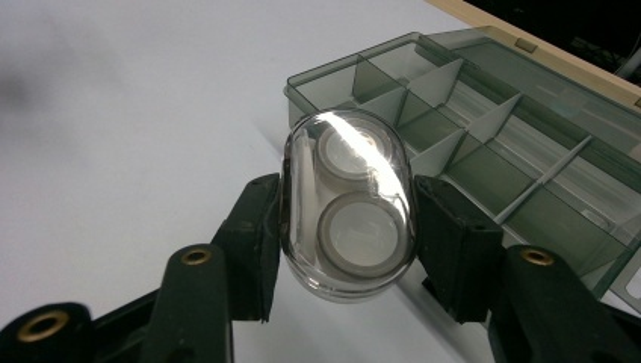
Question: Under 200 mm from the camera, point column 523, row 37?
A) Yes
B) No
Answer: B) No

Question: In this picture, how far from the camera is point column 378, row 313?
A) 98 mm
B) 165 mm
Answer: B) 165 mm

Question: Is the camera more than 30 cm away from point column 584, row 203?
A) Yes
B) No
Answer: B) No

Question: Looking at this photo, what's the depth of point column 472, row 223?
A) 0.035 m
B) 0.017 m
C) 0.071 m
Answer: C) 0.071 m

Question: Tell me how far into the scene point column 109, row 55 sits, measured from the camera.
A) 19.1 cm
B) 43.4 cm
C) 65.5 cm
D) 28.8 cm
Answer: D) 28.8 cm

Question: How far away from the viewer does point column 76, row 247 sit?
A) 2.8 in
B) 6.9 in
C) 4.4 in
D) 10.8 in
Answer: B) 6.9 in

